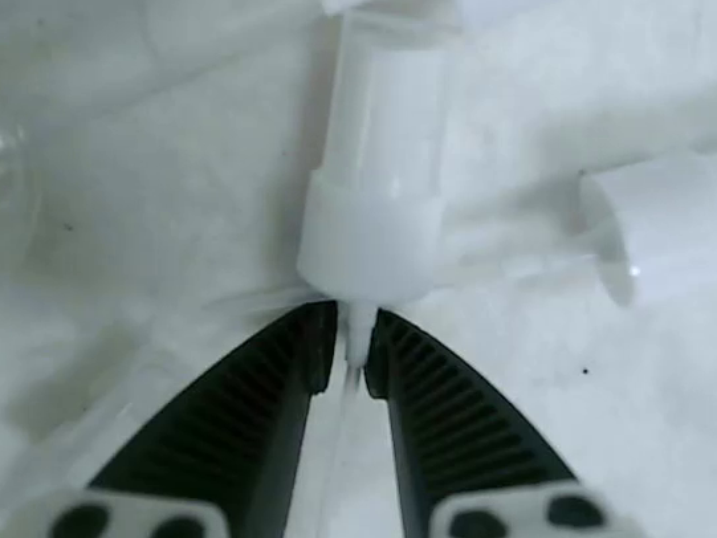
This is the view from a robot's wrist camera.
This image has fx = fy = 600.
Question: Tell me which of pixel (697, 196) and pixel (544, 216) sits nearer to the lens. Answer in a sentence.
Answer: Pretty sure it's pixel (697, 196).

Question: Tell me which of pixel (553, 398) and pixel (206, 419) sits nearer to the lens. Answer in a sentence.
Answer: Pretty sure it's pixel (206, 419).

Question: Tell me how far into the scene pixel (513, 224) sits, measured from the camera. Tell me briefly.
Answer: Maybe 112 millimetres.

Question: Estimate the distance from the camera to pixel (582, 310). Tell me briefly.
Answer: Close to 119 millimetres.

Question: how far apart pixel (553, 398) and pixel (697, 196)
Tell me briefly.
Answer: Best guess: 55 millimetres.

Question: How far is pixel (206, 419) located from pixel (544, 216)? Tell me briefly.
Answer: 69 millimetres or so.

